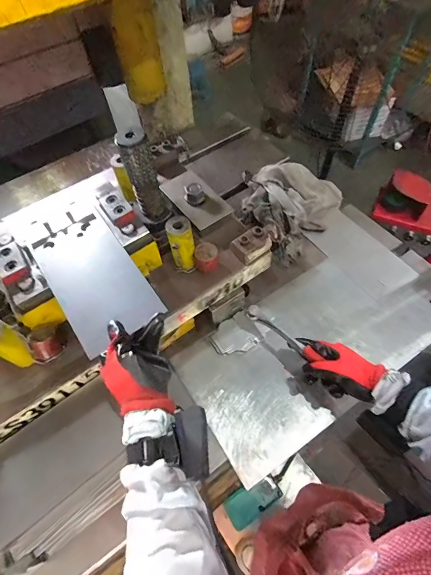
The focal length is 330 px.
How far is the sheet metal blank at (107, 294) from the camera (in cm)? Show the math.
Edge pixels: (62, 229), (130, 331)
True span ≈ 18.3 cm
Span in the image = √((130 − 62)² + (331 − 229)²) = 123 px
Depth = focal length × true span / span in the image = 330 × 18.3 / 123 = 49.1 cm
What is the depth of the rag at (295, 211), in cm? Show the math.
Edge pixels: (259, 169), (322, 232)
True span ≈ 21.3 cm
Span in the image = √((322 − 259)² + (232 − 169)²) = 89 px
Depth = focal length × true span / span in the image = 330 × 21.3 / 89 = 79.0 cm
